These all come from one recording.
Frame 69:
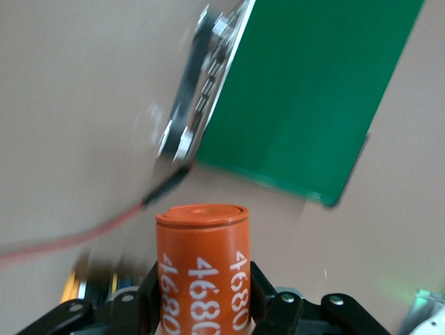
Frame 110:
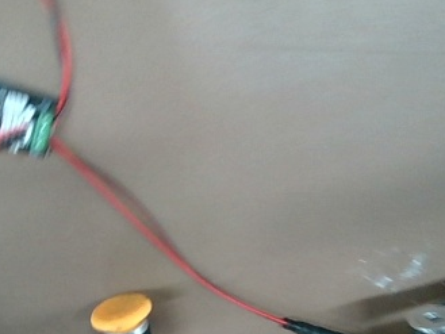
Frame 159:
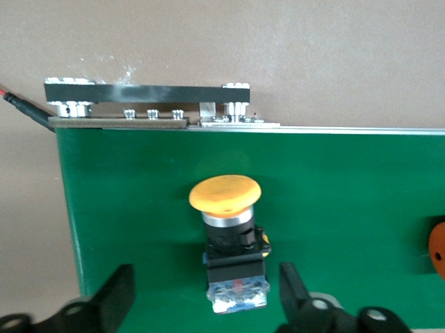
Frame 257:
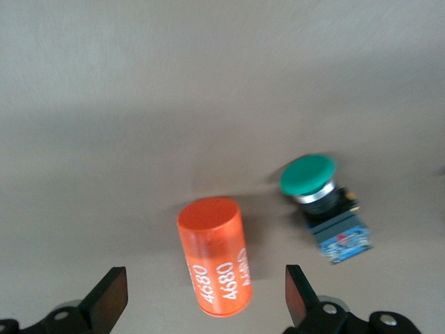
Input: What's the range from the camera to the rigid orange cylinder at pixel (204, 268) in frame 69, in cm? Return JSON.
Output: {"value_cm": 10.8}
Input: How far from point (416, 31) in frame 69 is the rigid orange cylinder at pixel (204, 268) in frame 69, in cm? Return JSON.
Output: {"value_cm": 39.8}
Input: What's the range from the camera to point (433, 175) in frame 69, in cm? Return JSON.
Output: {"value_cm": 40.1}
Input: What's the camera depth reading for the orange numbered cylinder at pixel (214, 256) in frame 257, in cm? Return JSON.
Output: {"value_cm": 18.7}
